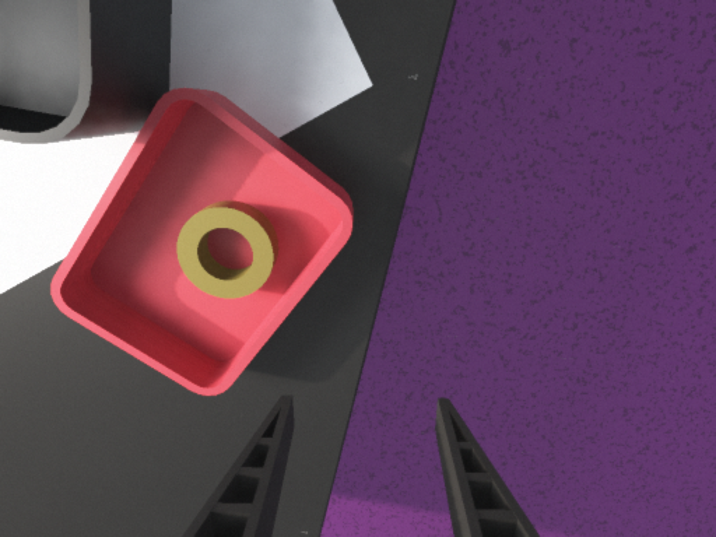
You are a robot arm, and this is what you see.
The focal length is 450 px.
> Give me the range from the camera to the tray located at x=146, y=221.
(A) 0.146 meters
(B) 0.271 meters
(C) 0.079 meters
(B) 0.271 meters
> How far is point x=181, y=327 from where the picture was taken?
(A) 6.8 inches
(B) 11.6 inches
(B) 11.6 inches
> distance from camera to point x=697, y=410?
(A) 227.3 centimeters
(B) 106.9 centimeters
(B) 106.9 centimeters
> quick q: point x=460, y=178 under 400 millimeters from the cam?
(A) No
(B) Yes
(A) No
